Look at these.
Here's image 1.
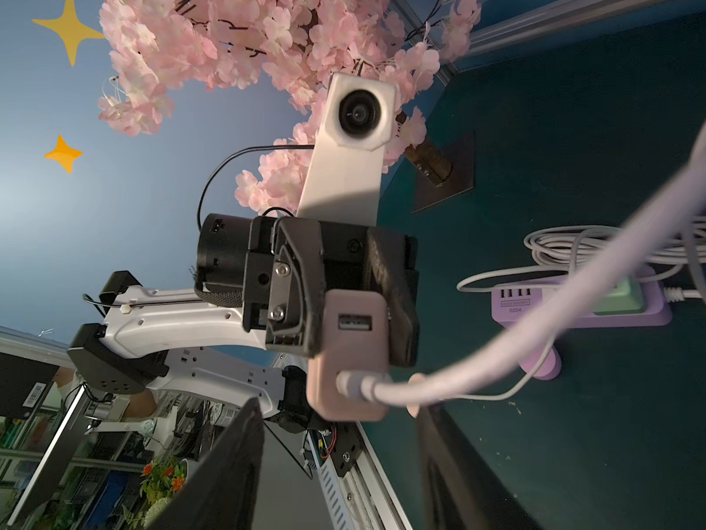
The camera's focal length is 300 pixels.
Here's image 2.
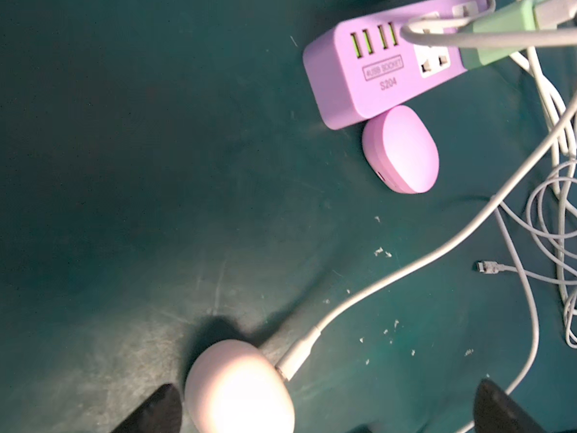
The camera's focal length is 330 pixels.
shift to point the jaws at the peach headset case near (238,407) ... 4 cm to the left, 5 cm down.
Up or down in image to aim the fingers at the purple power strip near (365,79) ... Up.
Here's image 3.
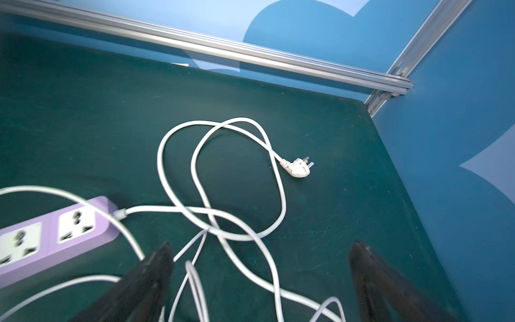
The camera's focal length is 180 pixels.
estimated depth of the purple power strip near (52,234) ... 21 cm.
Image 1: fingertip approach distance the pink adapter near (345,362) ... 2 cm.
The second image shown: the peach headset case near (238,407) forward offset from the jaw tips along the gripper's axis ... 3 cm.
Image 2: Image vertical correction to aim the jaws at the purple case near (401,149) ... Up.
